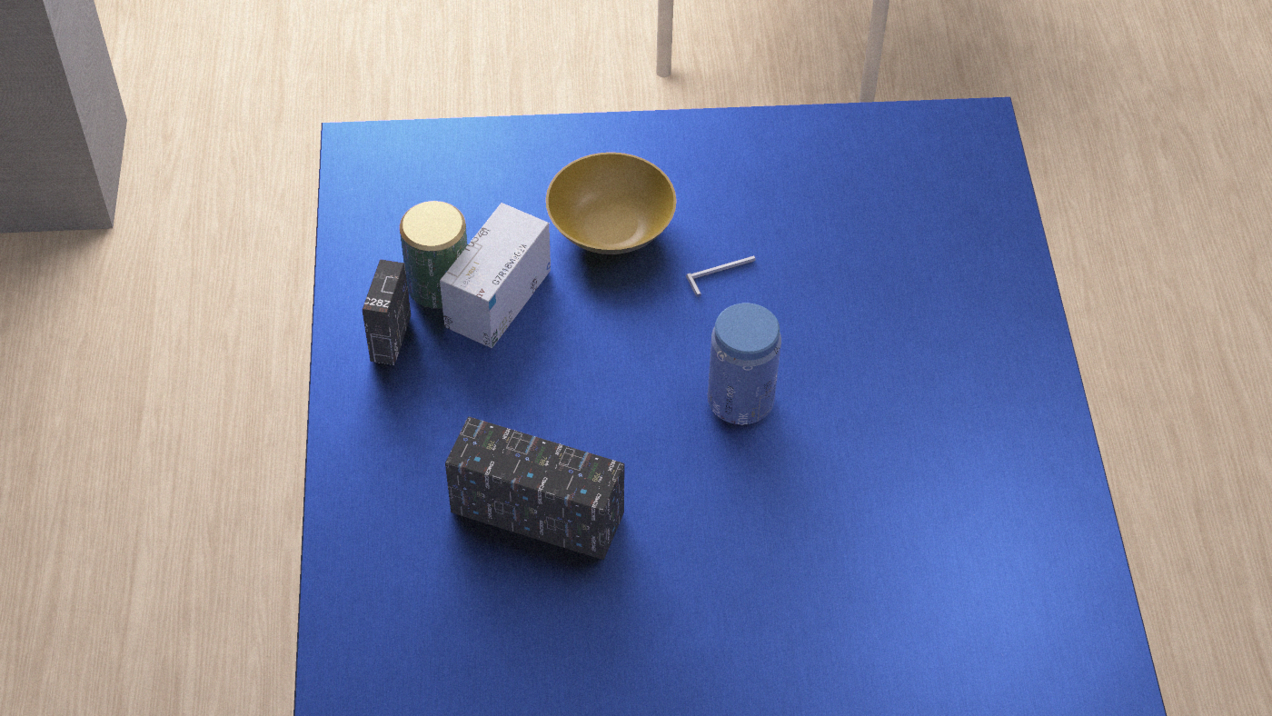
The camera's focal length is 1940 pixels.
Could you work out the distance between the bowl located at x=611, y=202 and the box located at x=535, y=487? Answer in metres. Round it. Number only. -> 0.5
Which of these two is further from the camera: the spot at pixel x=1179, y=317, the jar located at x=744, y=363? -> spot at pixel x=1179, y=317
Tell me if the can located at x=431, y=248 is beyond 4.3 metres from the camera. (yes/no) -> no
